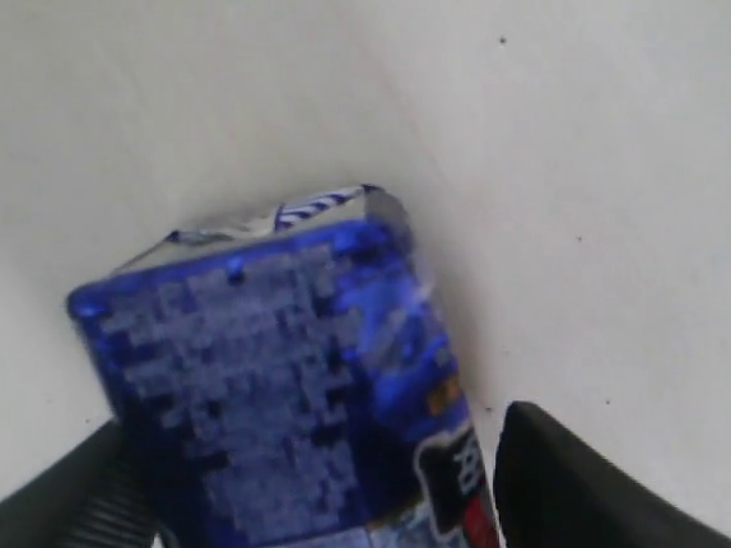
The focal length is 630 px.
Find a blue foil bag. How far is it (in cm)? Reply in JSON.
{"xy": [270, 347], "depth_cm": 7.6}
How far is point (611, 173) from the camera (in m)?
0.12
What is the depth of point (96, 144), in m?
0.12
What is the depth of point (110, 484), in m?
0.09
